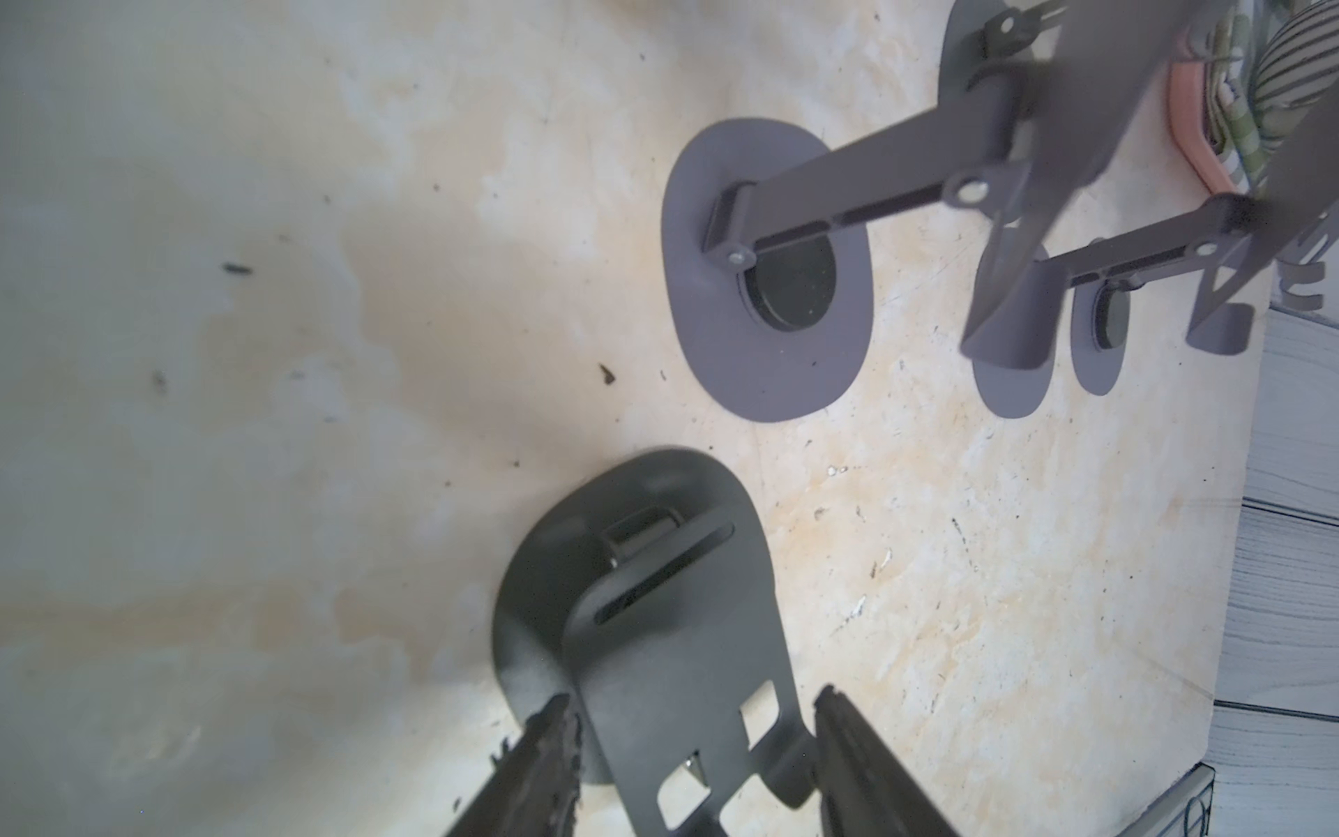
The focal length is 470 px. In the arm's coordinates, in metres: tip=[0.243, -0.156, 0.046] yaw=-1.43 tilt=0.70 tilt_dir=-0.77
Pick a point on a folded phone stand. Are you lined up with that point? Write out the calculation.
Folded phone stand: pixel (653, 616)
Spot straight below the gripper: (635, 661)
Error right in the image ≈ 0.005 m
Error up in the image ≈ 0.009 m
Image right, in the arm's axes = (cos(yaw), sin(yaw)) = (cos(-1.43), sin(-1.43)) = (0.140, -0.990)
Image up, in the arm's axes = (-sin(yaw), cos(yaw)) = (0.990, 0.140)
Move = error right × image right + error up × image up = 0.005 × (0.140, -0.990) + 0.009 × (0.990, 0.140) = (0.010, -0.004) m
Goal = tip + move = (0.243, -0.156) + (0.010, -0.004) = (0.253, -0.160) m
Length of the move = √(0.010² + (-0.004)²) = 0.011 m
Lined up (within 0.02 m)? 0.011 < 0.02, so yes
